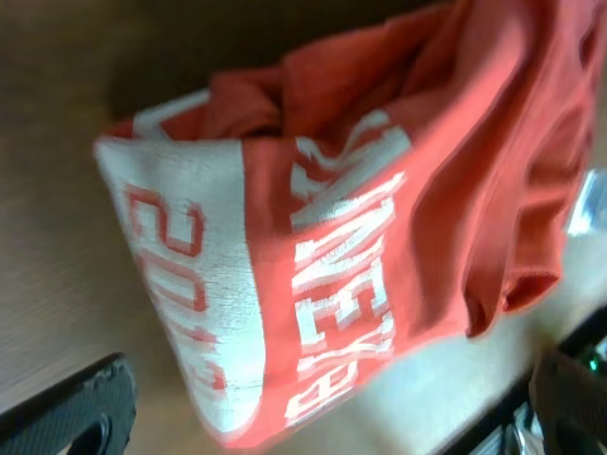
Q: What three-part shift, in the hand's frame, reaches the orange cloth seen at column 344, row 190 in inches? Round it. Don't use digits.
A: zero inches to the right, one inch up, two inches forward
